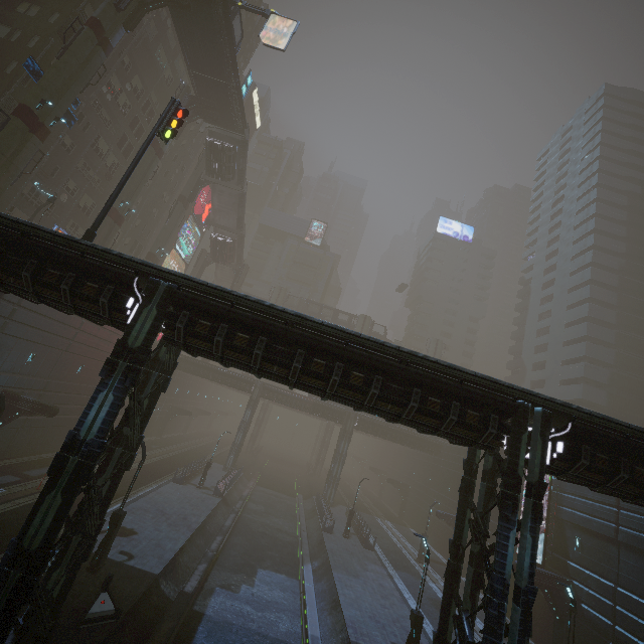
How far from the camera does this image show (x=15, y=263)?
10648 millimetres

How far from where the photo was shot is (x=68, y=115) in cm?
2522

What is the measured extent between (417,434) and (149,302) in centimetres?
4059

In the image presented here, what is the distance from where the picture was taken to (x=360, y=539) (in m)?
31.4

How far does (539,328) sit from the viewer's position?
2141 inches

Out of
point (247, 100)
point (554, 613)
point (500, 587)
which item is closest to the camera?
point (500, 587)

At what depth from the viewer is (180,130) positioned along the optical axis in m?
36.3

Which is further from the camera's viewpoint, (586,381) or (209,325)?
(586,381)

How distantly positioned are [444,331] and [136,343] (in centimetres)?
7450

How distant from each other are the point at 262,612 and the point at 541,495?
16.3 metres

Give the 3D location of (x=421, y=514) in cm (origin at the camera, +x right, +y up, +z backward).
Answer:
(1343, -2611, -4362)

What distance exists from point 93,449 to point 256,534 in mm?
23174

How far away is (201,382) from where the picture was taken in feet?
202

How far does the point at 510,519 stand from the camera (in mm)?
10180

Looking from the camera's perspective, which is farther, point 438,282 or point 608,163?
point 438,282

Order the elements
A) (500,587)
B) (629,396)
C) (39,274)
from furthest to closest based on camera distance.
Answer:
(629,396)
(39,274)
(500,587)

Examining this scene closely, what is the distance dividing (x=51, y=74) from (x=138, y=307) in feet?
75.7

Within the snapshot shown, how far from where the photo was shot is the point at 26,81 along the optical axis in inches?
1001

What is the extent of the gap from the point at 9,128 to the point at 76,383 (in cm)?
1929

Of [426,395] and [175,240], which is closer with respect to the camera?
[426,395]

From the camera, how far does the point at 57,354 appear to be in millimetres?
24812

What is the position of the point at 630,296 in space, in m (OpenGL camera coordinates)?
(46.39, 3.86, -48.44)

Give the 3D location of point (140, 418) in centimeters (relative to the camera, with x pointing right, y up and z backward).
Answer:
(-699, -370, -1239)
